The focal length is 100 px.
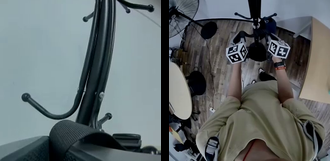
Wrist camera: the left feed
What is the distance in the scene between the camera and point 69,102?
0.792 m

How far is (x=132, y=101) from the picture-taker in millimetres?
996

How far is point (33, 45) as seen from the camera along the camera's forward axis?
74.7cm

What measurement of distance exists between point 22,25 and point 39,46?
282mm

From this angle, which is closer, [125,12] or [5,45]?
[5,45]

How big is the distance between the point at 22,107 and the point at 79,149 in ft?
2.512

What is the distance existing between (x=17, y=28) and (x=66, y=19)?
1.531 ft

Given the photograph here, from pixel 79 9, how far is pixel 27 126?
3.984 ft

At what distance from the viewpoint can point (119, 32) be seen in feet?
3.355

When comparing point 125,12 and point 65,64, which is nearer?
point 65,64

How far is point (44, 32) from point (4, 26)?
1.340ft

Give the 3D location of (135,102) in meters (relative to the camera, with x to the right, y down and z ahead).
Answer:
(0.574, 0.217, 1.007)

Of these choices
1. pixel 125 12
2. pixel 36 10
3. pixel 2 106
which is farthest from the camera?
pixel 125 12

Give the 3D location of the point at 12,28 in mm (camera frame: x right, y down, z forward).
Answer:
(-583, -506, 703)

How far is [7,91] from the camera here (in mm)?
642

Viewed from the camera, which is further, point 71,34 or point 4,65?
point 71,34

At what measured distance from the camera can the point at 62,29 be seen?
0.833 metres

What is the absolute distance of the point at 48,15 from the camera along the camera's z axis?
0.814 m

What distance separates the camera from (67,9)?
876mm

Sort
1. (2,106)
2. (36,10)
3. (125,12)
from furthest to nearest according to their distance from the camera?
(125,12), (36,10), (2,106)

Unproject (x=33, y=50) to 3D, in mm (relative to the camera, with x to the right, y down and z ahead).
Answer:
(-379, -263, 741)

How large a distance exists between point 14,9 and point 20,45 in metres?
0.440

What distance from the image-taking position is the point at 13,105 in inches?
25.47
